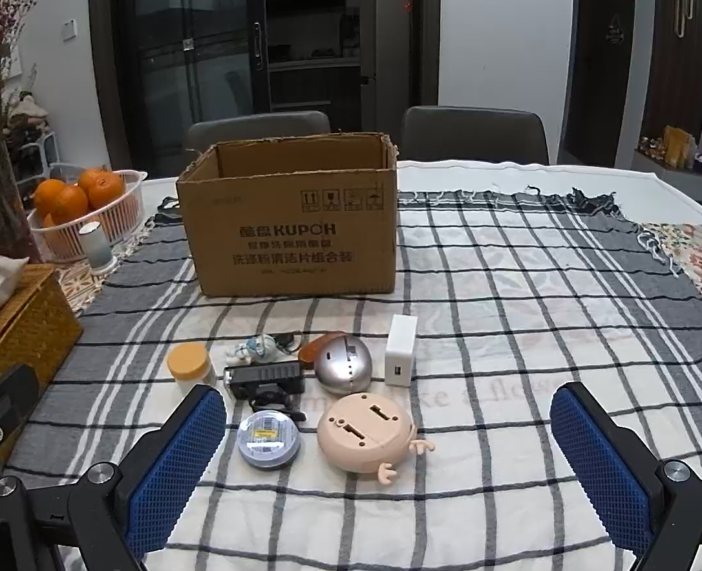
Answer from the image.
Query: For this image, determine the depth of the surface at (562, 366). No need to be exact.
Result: 13 inches
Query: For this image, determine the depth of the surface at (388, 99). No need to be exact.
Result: 67 inches
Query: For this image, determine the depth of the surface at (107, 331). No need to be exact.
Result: 16 inches
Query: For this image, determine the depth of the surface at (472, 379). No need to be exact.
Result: 14 inches
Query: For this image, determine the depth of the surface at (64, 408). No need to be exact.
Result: 13 inches
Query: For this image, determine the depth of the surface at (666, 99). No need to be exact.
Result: 77 inches
